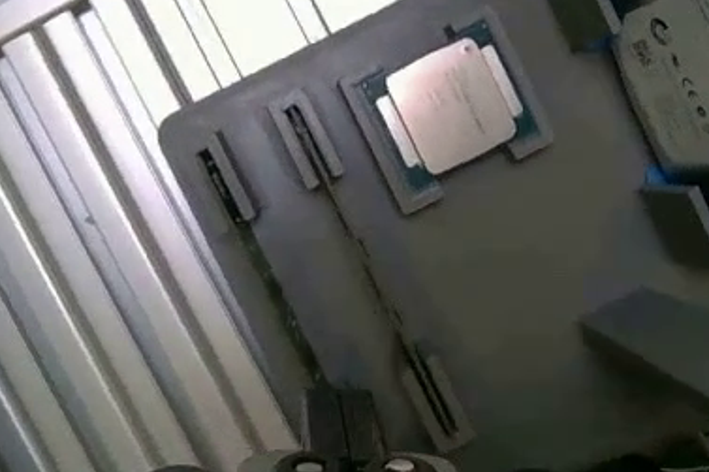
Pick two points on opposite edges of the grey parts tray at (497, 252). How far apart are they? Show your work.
Physical size ≈ 17.4 cm
Edges: (252, 342), (650, 160)
Apparent size = √((650 − 252)² + (342 − 160)²) = 438 px
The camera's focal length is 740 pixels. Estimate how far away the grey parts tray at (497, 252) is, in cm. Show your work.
Distance from the camera = focal length × physical size ÷ apparent size = 740 × 17.4 ÷ 438 = 29.4 cm
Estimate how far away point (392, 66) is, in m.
0.290
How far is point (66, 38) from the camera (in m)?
0.300
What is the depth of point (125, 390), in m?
0.306
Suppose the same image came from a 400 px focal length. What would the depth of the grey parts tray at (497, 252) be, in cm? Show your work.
Distance from the camera = focal length × physical size ÷ apparent size = 400 × 17.4 ÷ 438 = 15.9 cm
